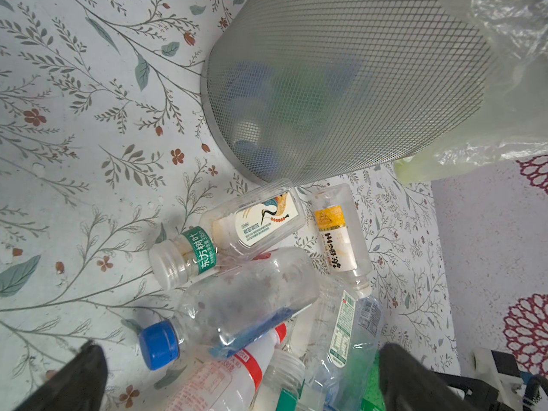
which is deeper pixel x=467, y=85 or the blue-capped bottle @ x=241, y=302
Farther: the blue-capped bottle @ x=241, y=302
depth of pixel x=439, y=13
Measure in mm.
Maybe 159 mm.
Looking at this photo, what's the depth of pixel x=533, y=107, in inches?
Pixel x=533, y=107 sits about 7.3 in away.
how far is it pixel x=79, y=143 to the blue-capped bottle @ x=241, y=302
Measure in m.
Just about 0.194 m.
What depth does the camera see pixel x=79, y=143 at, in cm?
I'd estimate 24.0 cm.
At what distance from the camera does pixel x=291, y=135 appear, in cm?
Roughly 29.9 cm from the viewpoint.
